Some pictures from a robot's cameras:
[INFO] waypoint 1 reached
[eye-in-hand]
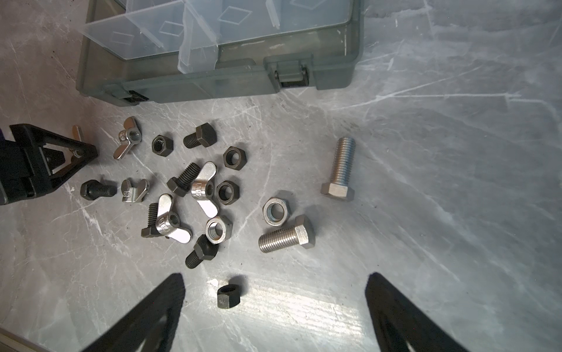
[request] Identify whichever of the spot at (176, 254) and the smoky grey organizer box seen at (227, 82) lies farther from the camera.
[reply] spot at (176, 254)
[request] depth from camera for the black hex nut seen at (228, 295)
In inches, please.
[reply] 6.9
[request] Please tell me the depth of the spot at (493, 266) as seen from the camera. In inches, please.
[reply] 5.7
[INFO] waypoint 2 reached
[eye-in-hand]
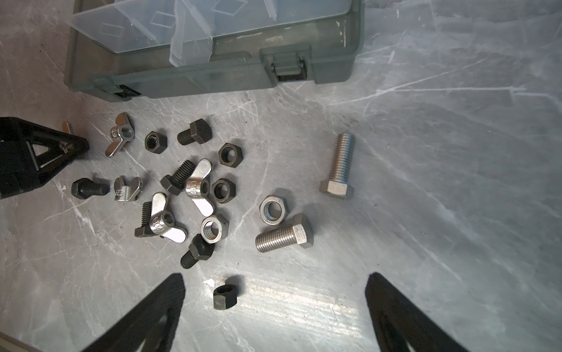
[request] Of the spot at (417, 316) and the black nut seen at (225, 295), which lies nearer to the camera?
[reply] spot at (417, 316)
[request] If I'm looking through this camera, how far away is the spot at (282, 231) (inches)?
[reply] 6.6
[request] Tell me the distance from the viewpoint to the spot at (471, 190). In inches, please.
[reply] 5.8
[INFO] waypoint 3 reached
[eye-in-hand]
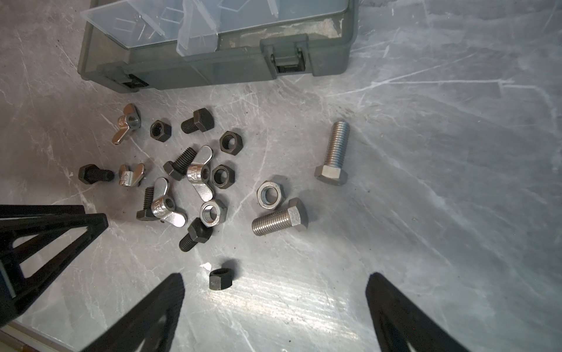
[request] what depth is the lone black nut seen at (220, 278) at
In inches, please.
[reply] 6.9
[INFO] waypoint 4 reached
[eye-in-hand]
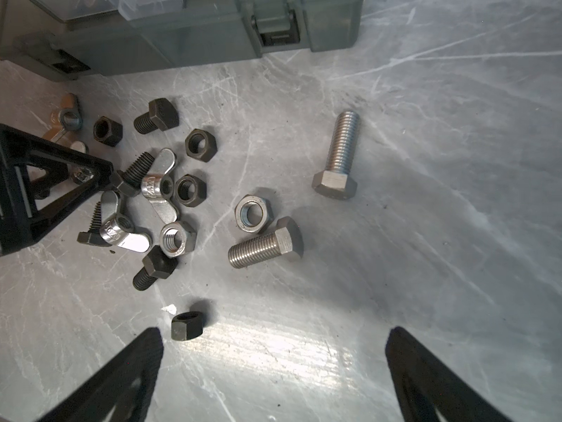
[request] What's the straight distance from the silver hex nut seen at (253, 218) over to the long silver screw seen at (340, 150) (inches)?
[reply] 2.9
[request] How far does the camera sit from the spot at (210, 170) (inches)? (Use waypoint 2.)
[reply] 7.7
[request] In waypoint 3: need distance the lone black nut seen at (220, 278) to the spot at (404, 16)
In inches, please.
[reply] 10.9
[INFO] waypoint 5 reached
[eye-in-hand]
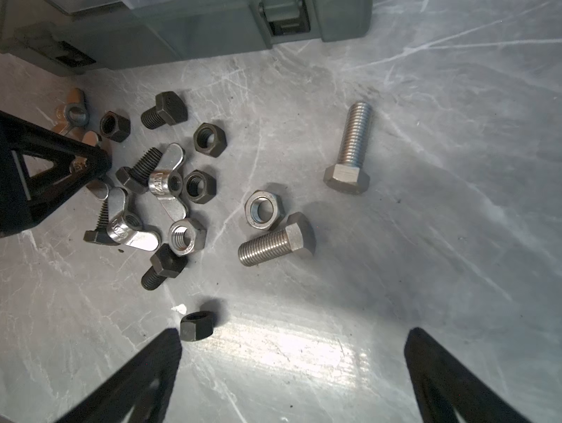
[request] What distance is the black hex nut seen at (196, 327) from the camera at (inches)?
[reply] 6.2
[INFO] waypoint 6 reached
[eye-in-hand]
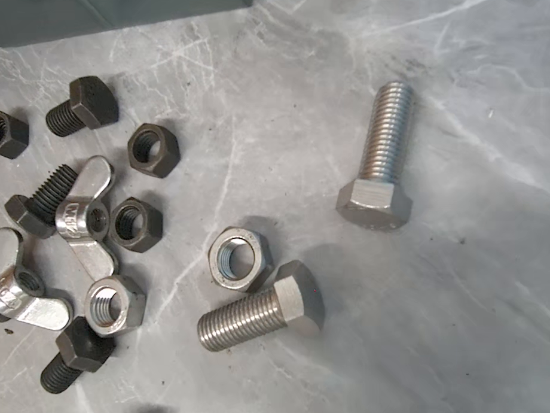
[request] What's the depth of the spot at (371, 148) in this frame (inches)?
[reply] 6.0
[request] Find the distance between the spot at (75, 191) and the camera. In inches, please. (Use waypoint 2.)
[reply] 9.2
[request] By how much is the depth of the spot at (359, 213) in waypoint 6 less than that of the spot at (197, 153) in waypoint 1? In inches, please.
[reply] 3.1
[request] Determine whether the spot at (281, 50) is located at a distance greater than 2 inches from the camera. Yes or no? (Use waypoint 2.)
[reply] yes
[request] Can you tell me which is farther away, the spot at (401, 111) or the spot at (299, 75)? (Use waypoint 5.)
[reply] spot at (299, 75)
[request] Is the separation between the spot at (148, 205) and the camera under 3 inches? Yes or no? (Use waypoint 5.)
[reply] no
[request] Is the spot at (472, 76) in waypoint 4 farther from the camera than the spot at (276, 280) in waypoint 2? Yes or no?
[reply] no
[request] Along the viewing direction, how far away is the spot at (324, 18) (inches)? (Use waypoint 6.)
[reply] 7.4
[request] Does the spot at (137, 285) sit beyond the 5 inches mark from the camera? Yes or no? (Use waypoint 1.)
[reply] yes
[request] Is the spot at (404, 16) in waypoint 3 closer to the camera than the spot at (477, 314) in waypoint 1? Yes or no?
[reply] no
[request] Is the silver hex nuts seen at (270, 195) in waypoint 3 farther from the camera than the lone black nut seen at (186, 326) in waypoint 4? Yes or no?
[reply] yes
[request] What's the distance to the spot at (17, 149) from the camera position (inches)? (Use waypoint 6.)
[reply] 8.8
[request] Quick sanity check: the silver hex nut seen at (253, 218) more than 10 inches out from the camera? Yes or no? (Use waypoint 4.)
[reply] no
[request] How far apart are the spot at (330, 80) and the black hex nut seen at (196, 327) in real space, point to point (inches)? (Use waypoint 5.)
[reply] 7.0
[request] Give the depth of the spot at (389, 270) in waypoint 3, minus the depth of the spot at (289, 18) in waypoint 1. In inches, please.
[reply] -1.1
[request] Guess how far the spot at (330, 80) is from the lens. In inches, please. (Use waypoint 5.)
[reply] 6.3
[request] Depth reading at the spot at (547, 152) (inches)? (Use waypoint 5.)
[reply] 4.8
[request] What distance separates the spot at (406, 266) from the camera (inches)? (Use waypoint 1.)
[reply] 6.2
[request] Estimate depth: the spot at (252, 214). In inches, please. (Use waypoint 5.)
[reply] 6.4
